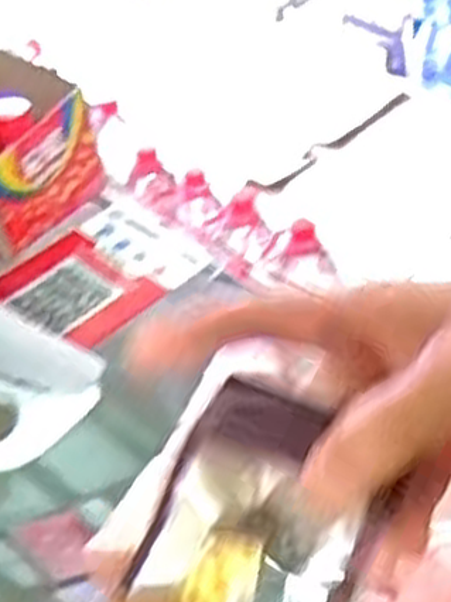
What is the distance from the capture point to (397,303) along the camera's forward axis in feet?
1.06

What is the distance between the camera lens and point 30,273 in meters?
0.77

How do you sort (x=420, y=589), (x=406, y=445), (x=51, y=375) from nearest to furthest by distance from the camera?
1. (x=406, y=445)
2. (x=420, y=589)
3. (x=51, y=375)

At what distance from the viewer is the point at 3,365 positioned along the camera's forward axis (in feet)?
1.92

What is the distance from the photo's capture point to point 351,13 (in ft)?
9.28

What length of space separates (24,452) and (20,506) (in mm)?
312

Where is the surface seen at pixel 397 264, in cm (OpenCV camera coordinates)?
(41.0, -8.6, 242.7)

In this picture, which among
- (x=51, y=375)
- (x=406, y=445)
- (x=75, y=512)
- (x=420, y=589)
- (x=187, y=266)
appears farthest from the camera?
(x=75, y=512)

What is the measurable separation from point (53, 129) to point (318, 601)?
1.707ft

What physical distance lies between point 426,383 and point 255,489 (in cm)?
7.3

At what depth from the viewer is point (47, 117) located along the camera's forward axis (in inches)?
29.52

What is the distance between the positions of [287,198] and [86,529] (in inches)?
63.33

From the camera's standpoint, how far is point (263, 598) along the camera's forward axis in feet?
1.01

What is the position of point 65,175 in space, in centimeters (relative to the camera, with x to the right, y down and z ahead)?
(-12.1, -9.5, 78.1)

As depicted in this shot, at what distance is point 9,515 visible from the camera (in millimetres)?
936

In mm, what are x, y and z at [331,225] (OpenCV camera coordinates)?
(251, -179, 2419)

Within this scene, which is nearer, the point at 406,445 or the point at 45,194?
the point at 406,445

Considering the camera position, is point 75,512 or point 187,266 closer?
point 187,266

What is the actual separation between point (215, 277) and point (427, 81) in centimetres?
220.1

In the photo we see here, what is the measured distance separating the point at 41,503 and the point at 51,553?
91 mm

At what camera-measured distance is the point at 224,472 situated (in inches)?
13.63

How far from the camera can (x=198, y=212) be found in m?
1.25
